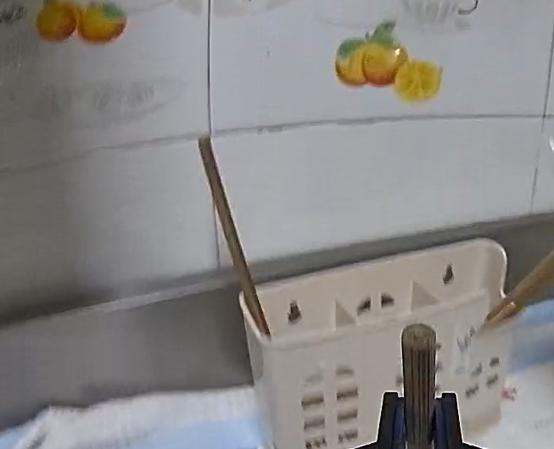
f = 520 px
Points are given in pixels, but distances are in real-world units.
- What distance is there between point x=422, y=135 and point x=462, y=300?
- 18.9 cm
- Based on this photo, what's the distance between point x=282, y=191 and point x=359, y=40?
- 13.5 cm
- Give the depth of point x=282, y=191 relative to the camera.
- 42.2 cm
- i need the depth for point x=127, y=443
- 37.9 cm
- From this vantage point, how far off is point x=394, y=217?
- 46.3 cm
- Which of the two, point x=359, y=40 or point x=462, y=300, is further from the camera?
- point x=359, y=40
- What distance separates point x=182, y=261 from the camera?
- 41.6 cm
